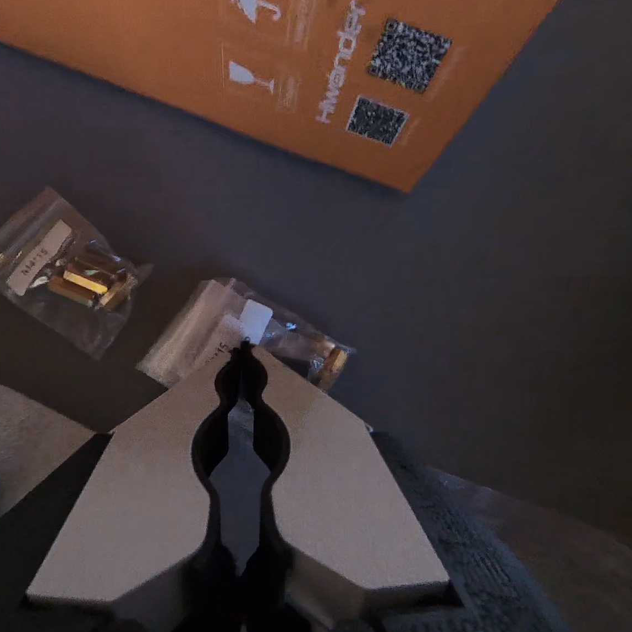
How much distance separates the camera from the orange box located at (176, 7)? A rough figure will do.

14 cm

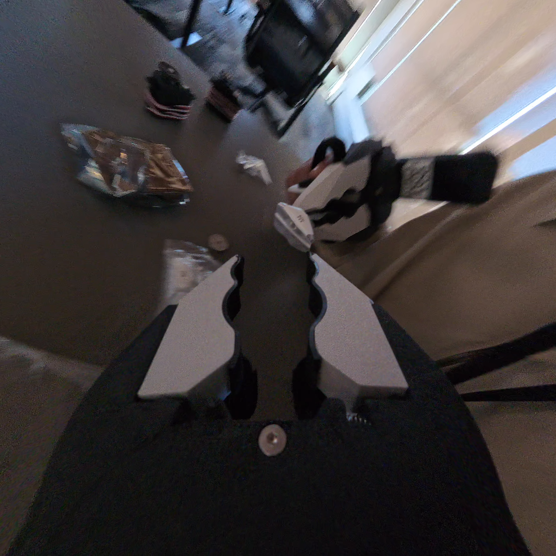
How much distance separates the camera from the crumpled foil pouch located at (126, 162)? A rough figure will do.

19 cm

